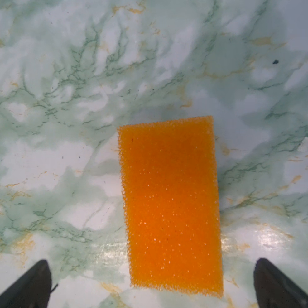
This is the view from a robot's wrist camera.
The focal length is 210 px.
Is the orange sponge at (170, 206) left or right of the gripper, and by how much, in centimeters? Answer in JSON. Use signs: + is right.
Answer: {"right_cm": 1.5}
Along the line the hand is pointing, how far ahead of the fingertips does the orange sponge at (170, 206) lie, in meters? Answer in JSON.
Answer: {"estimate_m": 0.052}
